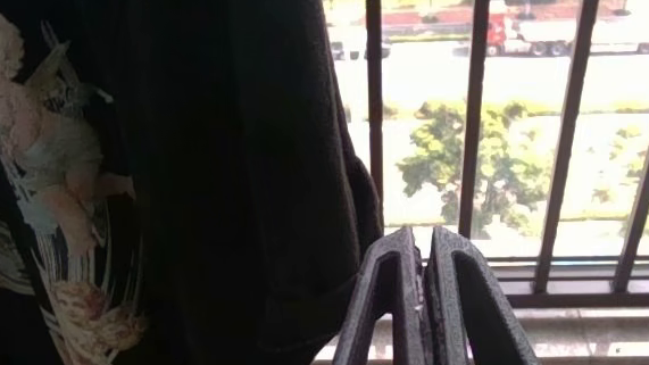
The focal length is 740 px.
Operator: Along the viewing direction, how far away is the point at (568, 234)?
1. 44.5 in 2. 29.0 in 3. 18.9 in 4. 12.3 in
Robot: 1. 44.5 in
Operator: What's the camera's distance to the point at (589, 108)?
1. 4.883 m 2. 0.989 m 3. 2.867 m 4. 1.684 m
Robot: 2. 0.989 m
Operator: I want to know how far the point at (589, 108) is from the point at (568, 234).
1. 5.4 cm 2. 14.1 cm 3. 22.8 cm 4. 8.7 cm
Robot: 3. 22.8 cm
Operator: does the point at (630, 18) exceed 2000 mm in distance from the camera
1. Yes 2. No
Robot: 2. No
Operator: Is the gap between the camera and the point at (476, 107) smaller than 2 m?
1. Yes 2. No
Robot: 1. Yes
